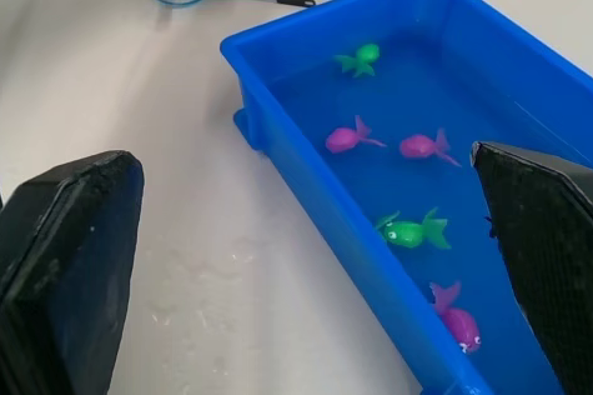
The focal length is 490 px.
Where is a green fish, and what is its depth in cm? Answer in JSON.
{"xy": [358, 63], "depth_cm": 40.9}
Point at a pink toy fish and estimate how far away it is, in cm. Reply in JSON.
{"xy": [345, 138], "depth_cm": 35.8}
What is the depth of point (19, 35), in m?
0.499
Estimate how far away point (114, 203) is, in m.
0.079
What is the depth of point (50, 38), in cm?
49.4
